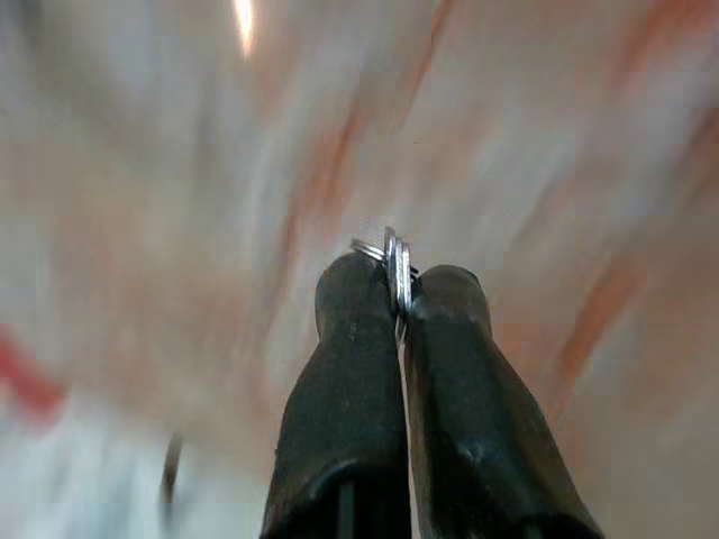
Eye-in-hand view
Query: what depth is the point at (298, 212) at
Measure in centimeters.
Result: 21.9 centimeters
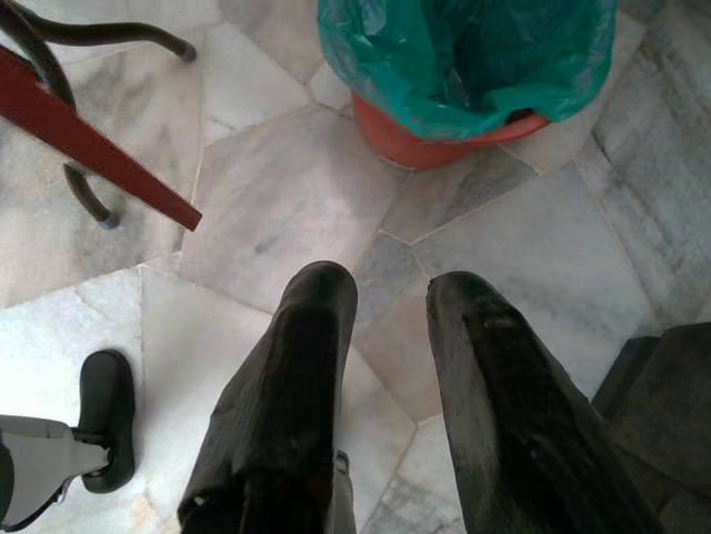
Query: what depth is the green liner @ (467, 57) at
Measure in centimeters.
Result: 62.1 centimeters
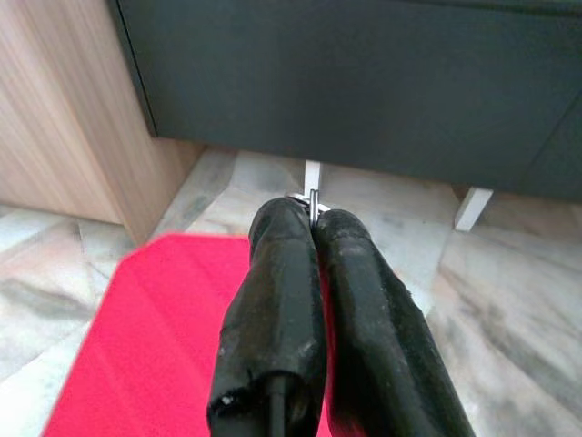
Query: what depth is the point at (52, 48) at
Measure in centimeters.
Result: 53.6 centimeters
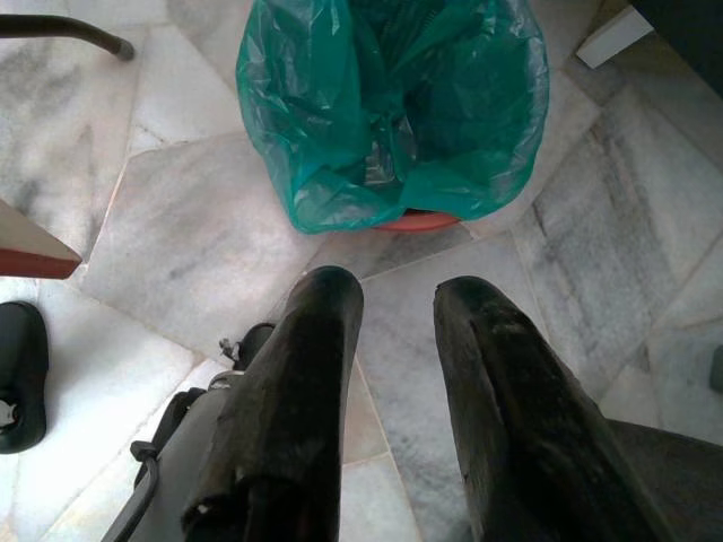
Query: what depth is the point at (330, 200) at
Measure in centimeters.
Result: 38.2 centimeters
